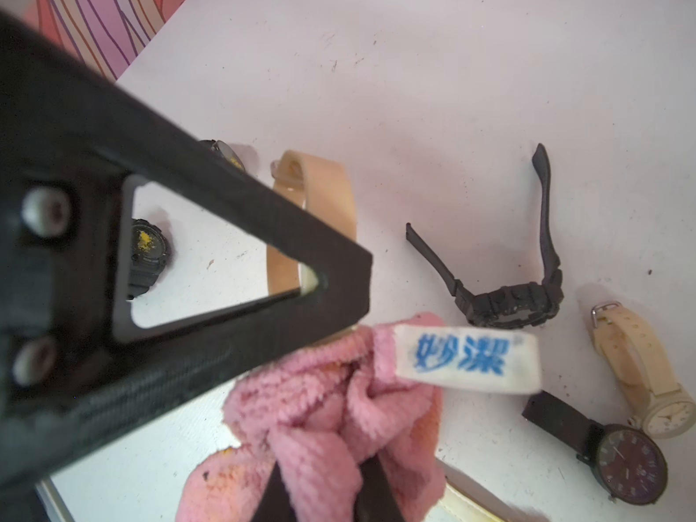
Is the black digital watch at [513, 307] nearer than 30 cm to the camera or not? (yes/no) yes
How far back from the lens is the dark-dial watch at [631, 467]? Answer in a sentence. Its depth is about 19.1 cm.
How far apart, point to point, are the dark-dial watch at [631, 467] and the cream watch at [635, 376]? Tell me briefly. Around 5.1 cm, point to point.
